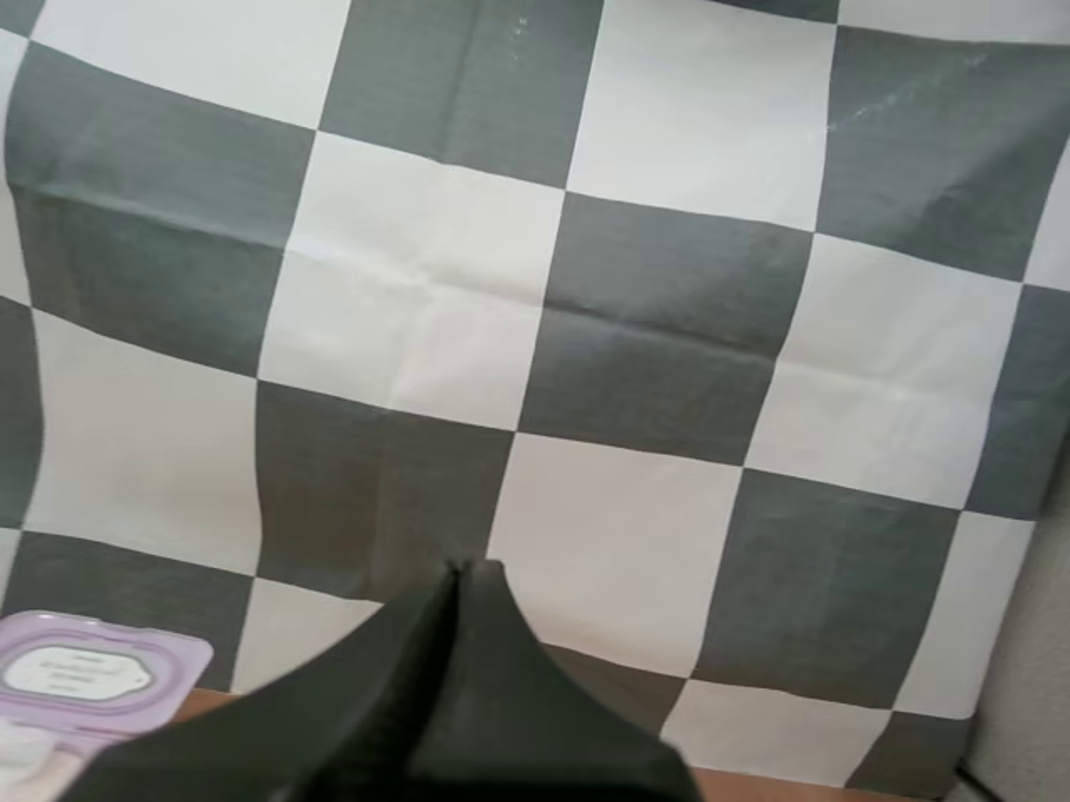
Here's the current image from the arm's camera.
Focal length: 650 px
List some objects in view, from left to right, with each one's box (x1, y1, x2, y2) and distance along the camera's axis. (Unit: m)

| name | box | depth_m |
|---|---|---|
| checkered cloth | [0, 0, 1070, 795] | 0.408 |
| purple wet wipes pack | [0, 612, 212, 757] | 0.324 |

